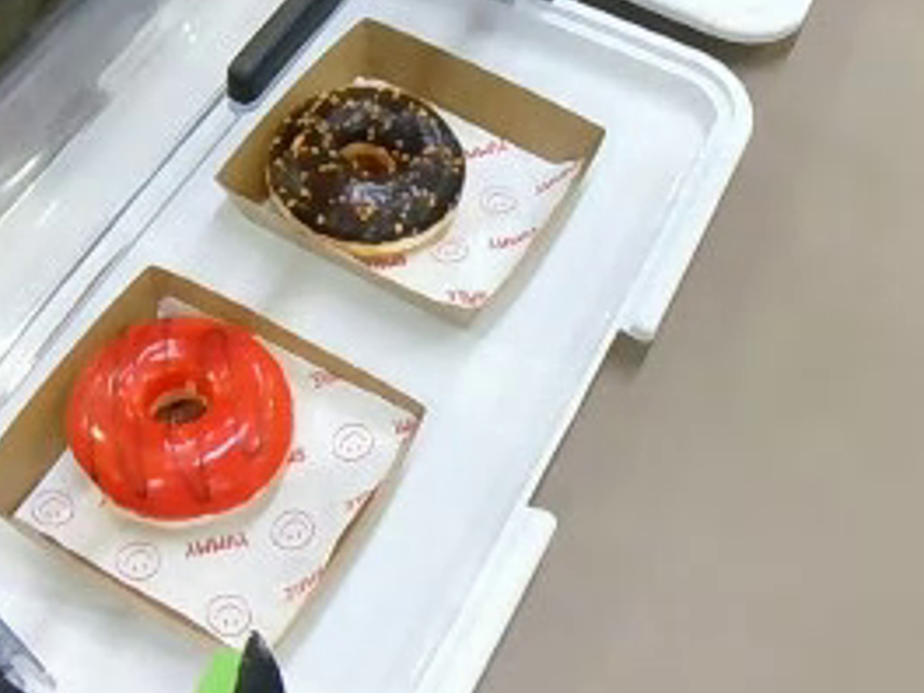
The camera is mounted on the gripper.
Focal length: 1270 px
the red donut width (cm): 8.9
